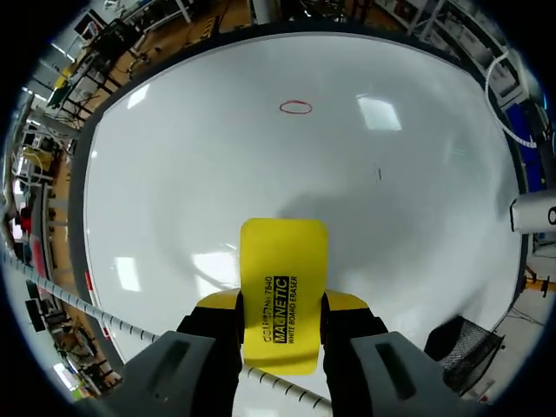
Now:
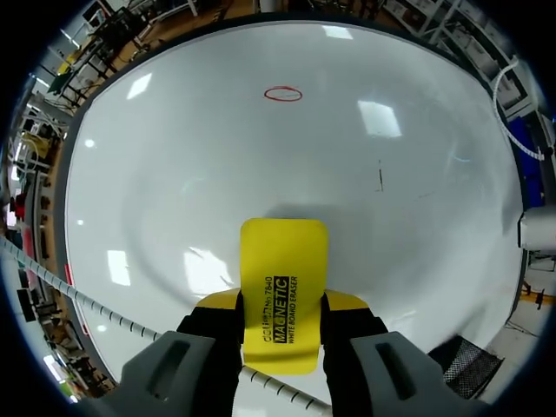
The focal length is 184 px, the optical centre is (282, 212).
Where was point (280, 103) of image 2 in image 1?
[292, 117]
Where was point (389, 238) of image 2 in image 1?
[389, 225]
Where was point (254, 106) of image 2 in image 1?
[270, 119]
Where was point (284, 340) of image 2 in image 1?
moved
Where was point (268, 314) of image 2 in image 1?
moved
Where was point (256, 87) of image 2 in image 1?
[270, 102]
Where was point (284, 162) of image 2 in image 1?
[300, 167]
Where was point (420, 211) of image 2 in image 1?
[414, 202]
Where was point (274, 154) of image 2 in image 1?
[292, 161]
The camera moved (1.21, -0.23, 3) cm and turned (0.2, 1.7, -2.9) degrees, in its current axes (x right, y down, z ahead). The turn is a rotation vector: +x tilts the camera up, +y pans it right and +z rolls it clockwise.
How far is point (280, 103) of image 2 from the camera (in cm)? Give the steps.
In image 1: (292, 117)
Lens distortion: too large to triangulate
Depth ~ 13.3 cm
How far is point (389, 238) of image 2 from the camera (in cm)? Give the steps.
In image 1: (389, 225)
Lens distortion: too large to triangulate
Depth ~ 12.2 cm
